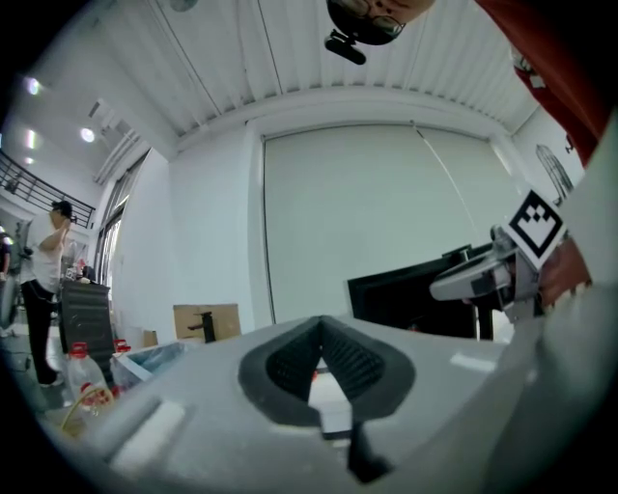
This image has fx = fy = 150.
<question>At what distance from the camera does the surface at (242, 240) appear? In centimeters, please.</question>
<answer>96.6</answer>
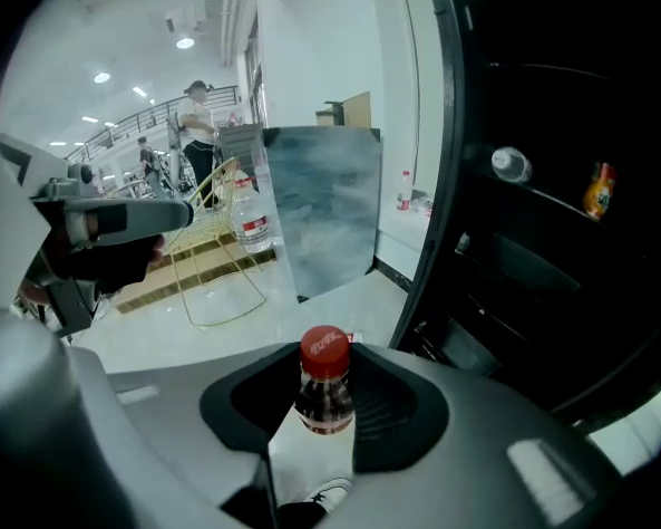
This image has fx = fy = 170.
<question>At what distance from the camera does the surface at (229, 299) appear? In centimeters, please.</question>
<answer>97.1</answer>
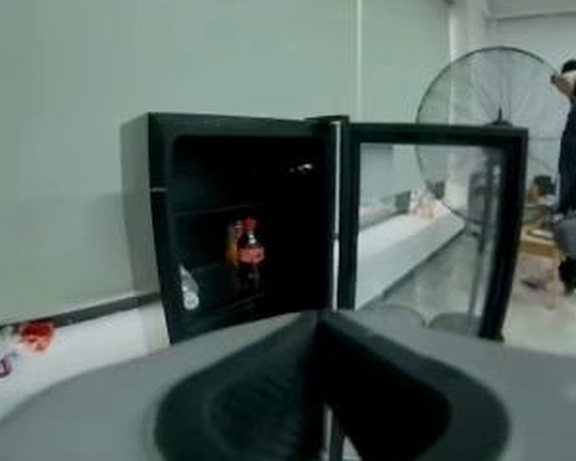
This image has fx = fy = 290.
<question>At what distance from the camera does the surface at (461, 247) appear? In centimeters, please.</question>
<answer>59.9</answer>
